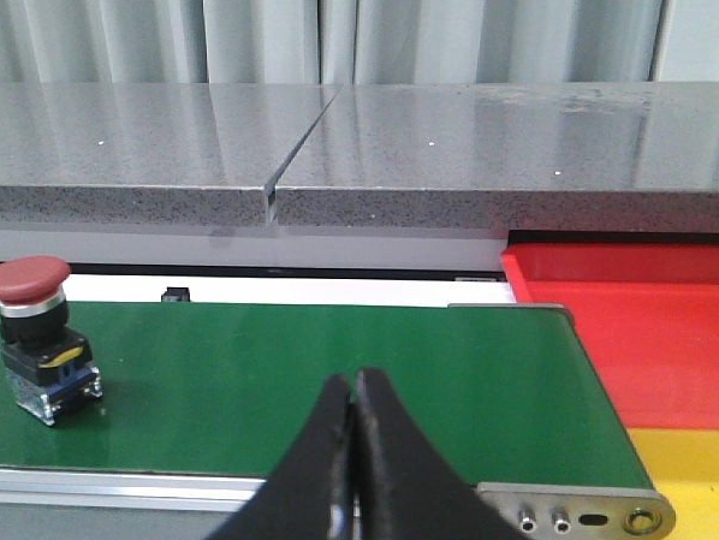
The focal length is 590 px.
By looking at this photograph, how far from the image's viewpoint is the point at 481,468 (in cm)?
26.3

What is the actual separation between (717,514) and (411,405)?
0.177m

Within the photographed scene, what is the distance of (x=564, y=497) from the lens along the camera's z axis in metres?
0.251

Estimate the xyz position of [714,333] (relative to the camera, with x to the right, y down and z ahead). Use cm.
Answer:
(28.2, 5.0, 48.1)

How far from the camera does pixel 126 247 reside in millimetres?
586

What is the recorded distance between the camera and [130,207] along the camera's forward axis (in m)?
0.552

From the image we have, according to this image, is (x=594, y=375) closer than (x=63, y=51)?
Yes

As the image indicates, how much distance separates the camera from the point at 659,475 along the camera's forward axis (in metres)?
0.345

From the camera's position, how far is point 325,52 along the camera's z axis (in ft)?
3.520

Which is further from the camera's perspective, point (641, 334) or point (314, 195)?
point (314, 195)

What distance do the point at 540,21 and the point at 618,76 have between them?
0.180 metres

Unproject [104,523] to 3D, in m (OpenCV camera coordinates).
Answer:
(-0.118, 0.117, 0.276)

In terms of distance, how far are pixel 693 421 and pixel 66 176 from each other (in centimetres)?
55.3

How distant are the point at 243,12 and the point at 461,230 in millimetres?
745

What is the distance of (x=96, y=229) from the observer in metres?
0.576

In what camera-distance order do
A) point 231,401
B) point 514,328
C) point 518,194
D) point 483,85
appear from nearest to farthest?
point 231,401 < point 514,328 < point 518,194 < point 483,85

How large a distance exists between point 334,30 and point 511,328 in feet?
2.728

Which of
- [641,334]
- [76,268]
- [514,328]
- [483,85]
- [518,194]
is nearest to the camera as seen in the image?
[514,328]

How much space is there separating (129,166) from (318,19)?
0.594m

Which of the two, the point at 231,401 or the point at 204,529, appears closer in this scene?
the point at 204,529

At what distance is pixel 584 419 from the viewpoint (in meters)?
0.292

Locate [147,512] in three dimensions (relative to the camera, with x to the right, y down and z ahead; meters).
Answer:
(-0.096, 0.110, 0.271)

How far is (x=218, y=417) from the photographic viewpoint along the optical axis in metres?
0.295
